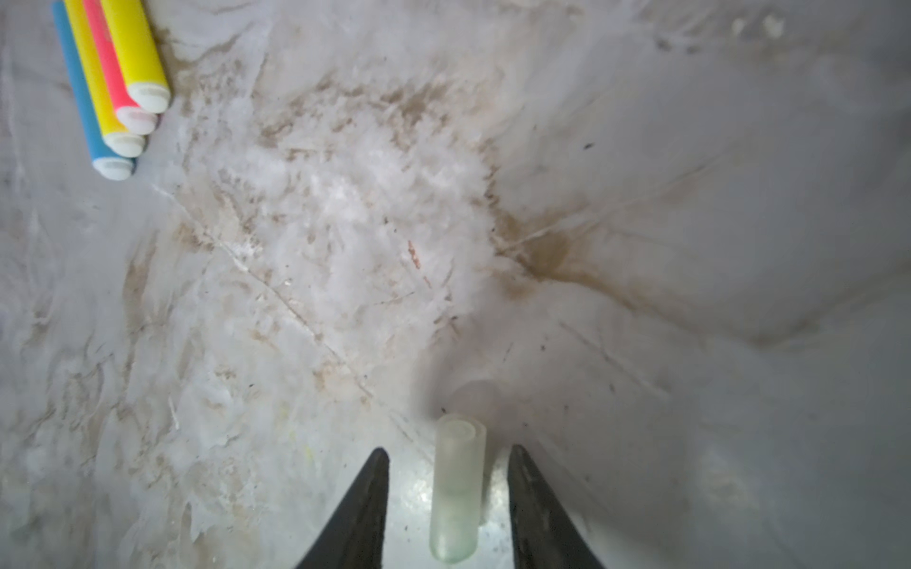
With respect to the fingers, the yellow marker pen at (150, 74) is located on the left.
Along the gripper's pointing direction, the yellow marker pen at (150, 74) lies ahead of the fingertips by 0.116 m.
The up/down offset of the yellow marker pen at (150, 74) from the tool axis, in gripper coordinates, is 0.102 m up.
